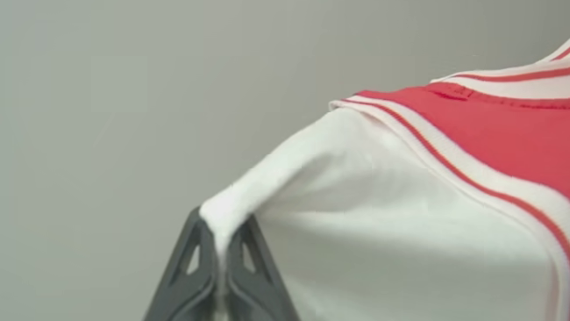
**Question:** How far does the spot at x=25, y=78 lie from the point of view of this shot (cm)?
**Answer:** 34.6 centimeters

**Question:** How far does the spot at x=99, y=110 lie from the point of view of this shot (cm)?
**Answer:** 38.3 centimeters

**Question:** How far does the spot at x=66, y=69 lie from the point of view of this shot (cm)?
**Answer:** 36.3 centimeters

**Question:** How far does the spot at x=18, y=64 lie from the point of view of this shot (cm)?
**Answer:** 34.2 centimeters

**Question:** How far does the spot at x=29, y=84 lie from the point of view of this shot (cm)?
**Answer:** 34.8 centimeters

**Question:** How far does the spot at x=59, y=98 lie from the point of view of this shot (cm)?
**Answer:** 36.3 centimeters

